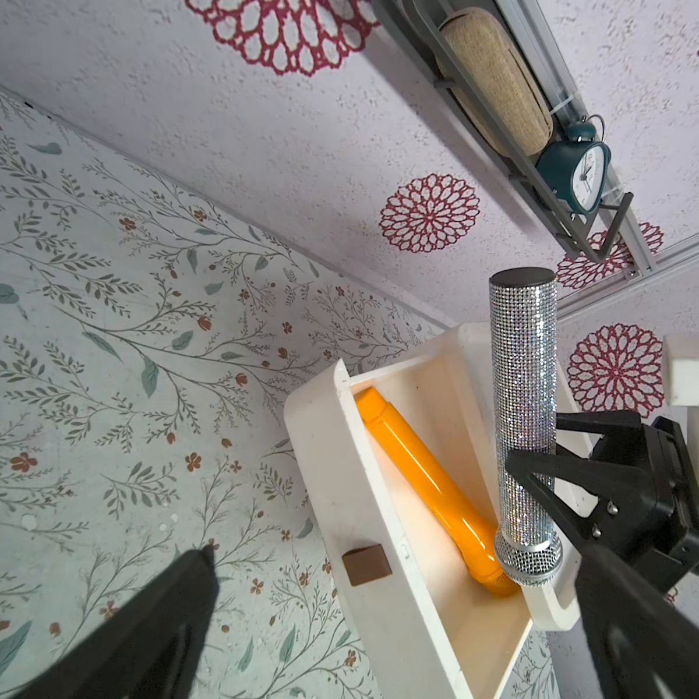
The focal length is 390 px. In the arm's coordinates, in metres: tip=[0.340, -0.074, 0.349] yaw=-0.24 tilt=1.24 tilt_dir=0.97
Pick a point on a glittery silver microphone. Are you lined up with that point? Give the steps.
Glittery silver microphone: pixel (521, 289)
Where the gripper would land if it went straight down: (68, 616)
Offset right in the picture ≈ 0.091 m
Offset up in the picture ≈ 0.143 m
Picture right, in the arm's axes = (cos(yaw), sin(yaw)) = (cos(-0.24), sin(-0.24)) = (0.971, -0.238)
Picture up, in the arm's axes = (-sin(yaw), cos(yaw)) = (0.238, 0.971)
Move = offset right · picture right + offset up · picture up = 0.091 · (0.971, -0.238) + 0.143 · (0.238, 0.971) = (0.122, 0.117) m
Target = tip + move = (0.340, -0.074) + (0.122, 0.117) = (0.462, 0.043) m
Distance to move = √(0.122² + 0.117²) = 0.169 m
Lined up (within 0.02 m)? 0.169 ≥ 0.02, so no
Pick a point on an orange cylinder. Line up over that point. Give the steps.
Orange cylinder: pixel (462, 520)
Where the gripper would land if it went straight down: (68, 616)
Offset right in the picture ≈ 0.244 m
Offset up in the picture ≈ 0.074 m
Picture right, in the arm's axes = (cos(yaw), sin(yaw)) = (cos(-0.24), sin(-0.24)) = (0.971, -0.238)
Picture up, in the arm's axes = (-sin(yaw), cos(yaw)) = (0.238, 0.971)
Move = offset right · picture right + offset up · picture up = 0.244 · (0.971, -0.238) + 0.074 · (0.238, 0.971) = (0.255, 0.014) m
Target = tip + move = (0.340, -0.074) + (0.255, 0.014) = (0.595, -0.060) m
Distance to move = √(0.255² + 0.014²) = 0.255 m
Lined up before moving (within 0.02 m)? 0.255 ≥ 0.02, so no
